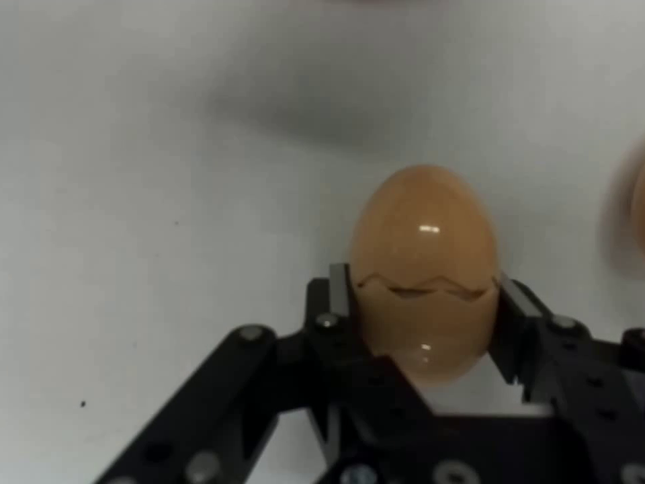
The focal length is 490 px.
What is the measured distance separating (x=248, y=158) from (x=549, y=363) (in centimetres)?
11.2

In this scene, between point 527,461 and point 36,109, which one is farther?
point 36,109

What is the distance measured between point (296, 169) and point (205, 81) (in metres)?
0.043

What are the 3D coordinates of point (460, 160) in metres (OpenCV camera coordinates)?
(0.048, -0.028, 0.170)

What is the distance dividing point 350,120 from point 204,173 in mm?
54

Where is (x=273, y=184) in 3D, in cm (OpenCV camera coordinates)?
(-1.7, -2.0, 17.1)

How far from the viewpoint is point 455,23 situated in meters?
0.167

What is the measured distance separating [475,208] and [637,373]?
0.188 ft

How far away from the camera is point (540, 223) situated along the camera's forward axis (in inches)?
6.78

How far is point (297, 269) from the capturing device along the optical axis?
0.569ft

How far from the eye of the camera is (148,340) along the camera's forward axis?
0.579 feet

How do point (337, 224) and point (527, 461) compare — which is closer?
point (527, 461)

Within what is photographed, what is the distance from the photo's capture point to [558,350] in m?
0.111

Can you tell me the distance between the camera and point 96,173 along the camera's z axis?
0.563 feet

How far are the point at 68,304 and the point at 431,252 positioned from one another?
12.8cm

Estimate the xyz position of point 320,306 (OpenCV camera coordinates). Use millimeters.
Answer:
(-1, 18, 141)

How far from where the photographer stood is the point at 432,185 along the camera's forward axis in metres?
0.145

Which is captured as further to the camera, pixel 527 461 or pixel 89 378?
pixel 89 378

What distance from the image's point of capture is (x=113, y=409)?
17.9 cm

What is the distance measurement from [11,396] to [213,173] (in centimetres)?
11.1

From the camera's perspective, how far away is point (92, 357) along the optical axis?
17.7cm
